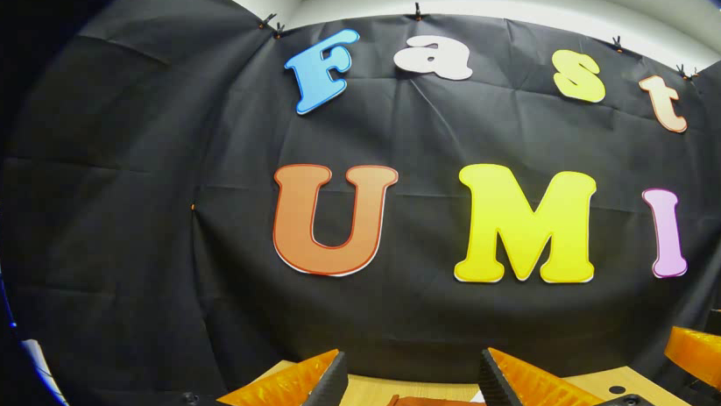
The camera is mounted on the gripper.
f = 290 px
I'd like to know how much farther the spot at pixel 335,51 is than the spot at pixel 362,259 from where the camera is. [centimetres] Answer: 12.2
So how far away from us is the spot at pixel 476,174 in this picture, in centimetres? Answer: 53.7
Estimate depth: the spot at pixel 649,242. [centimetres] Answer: 39.4
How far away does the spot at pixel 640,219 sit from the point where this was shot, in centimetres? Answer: 41.1
